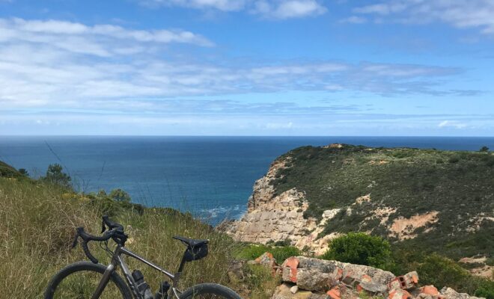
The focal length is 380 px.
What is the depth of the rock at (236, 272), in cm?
574.6
